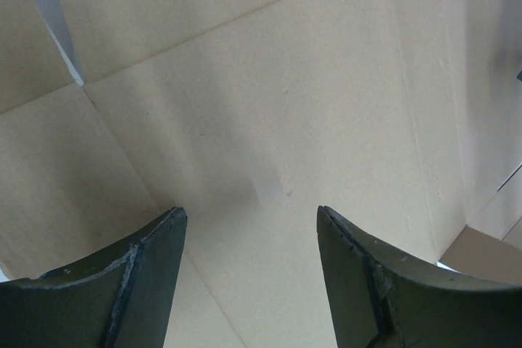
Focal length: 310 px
L/R offset to the cardboard at (480,257) from the tips? Report lengths in cm. 22.0 cm to the right.
How much approach distance remains between the fingertips and the cardboard at (480,257)? Report lengths in cm. 4.9 cm.
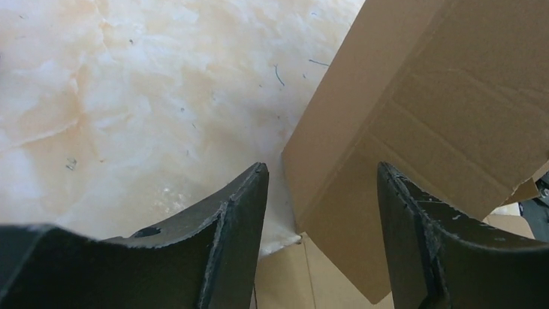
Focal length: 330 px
L/R offset to the cardboard at (487,47) from the tips? Report lengths in cm. 6.2 cm to the right.
How much approach distance remains between the fingertips and the cardboard at (487,47)? Report lengths in cm. 1.9 cm.
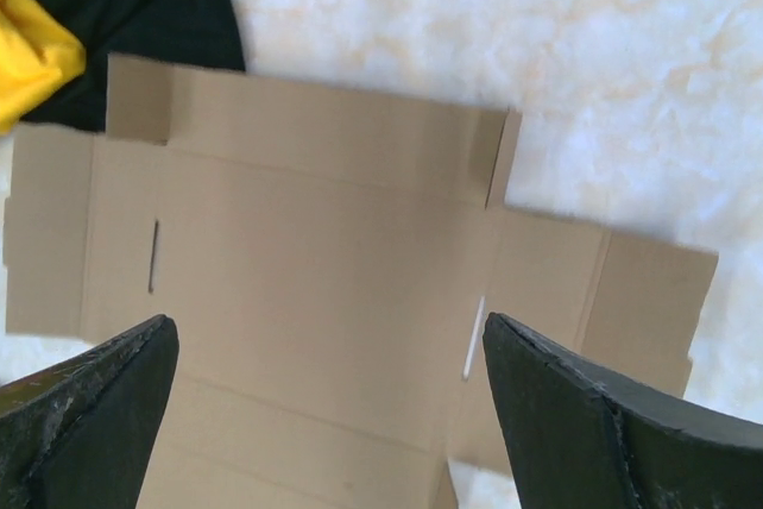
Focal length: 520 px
L/R offset to the cardboard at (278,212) from the tips? Report lengths in cm. 4.4 cm to the left.
How much approach distance remains between the fingertips and the cardboard? Report lengths in cm. 19.1 cm.
